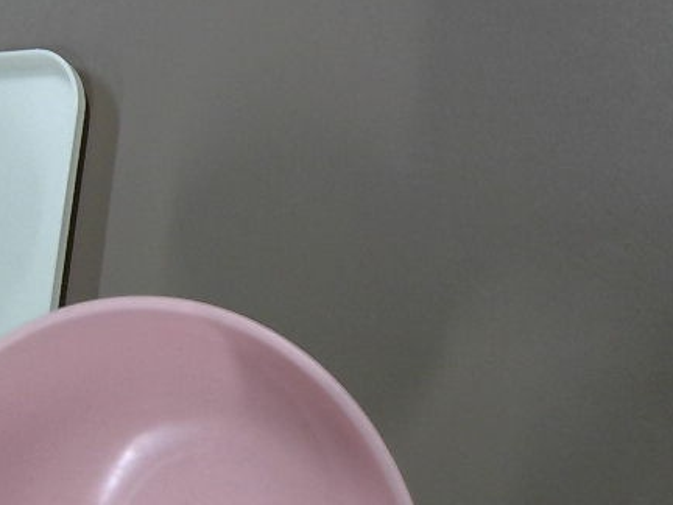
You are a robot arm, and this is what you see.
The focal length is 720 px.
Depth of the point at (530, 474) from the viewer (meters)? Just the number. 0.284
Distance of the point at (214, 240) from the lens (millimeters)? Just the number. 353
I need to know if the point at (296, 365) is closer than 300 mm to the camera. yep
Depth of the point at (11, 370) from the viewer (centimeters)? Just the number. 19.0
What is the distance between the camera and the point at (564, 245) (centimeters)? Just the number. 28.9
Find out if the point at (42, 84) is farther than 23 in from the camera nope
